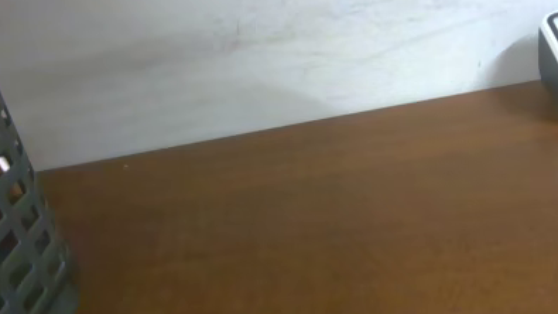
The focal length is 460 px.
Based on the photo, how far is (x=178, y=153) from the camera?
666mm

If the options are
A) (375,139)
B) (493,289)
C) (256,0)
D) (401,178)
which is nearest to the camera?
(493,289)

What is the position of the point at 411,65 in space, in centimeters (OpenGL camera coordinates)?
(17.4, 11.9, -58.8)

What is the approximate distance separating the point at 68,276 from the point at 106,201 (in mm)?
191

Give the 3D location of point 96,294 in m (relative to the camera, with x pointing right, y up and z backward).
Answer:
(-0.161, -0.123, -0.422)

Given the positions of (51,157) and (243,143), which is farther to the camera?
(51,157)

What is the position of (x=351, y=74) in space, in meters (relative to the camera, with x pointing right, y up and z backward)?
(0.096, 0.109, -0.606)

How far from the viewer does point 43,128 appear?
713 millimetres

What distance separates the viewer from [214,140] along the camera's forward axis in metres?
0.670

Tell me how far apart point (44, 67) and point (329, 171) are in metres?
0.430

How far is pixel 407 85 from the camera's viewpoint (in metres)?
0.601

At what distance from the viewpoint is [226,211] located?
48.9 cm

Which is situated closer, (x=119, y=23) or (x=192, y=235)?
(x=192, y=235)

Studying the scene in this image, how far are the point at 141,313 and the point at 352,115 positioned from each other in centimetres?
37.1

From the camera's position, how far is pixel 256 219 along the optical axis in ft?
1.507

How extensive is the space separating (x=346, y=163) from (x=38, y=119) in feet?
1.539

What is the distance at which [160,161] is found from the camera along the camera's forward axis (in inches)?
25.69

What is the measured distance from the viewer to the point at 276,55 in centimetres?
61.0

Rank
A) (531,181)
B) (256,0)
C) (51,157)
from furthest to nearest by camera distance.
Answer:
(51,157), (256,0), (531,181)

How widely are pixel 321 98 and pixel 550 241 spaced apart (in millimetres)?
367

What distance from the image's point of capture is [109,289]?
42.3cm

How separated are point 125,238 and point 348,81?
0.335m

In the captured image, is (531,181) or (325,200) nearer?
(531,181)
